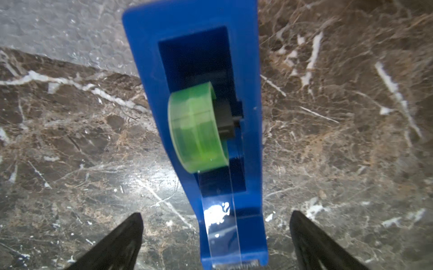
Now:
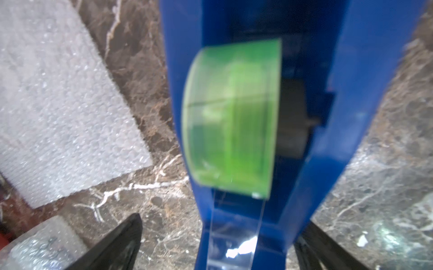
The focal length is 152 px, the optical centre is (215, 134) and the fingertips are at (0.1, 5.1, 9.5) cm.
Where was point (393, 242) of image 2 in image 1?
[283, 222]
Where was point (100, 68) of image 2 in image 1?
out of view
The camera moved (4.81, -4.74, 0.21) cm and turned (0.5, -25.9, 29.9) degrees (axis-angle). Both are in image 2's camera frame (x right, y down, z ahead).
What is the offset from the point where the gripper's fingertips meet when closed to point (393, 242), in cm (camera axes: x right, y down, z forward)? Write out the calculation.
Match in image 1: (283, 222)
Lens distortion: small
Without the rotation = (283, 222) rotated by (-0.5, 25.9, -29.9) degrees = (460, 177)
Parallax in x = 460 - 393 = 67 px
Pixels from centre = 460 - 215 = 245 px
Depth = (focal length * move right - pixels from centre * move ahead) / parallax = (152 * 4.81 - 245 * 0.21) / 67 = (731.12 - 51.45) / 67 = 679.67 / 67 = 10.1 cm
Right of the camera: about 11.9 cm
Down from the camera: about 6.8 cm
Offset = (right, down, depth) - fingertips = (11.9, 6.8, 10.1) - (0.1, 5.1, 9.5) = (11.8, 1.7, 0.6) cm
Between the fingers? no
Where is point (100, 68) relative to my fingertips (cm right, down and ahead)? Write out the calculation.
Match in image 1: out of view, so can't triangulate
Depth: about 13.0 cm
Right of the camera: about -9.9 cm
Down from the camera: about -5.2 cm
Offset = (right, down, depth) - fingertips = (-9.9, -5.2, 13.0) - (0.1, 5.1, 9.5) = (-10.0, -10.3, 3.5) cm
Between the fingers? no
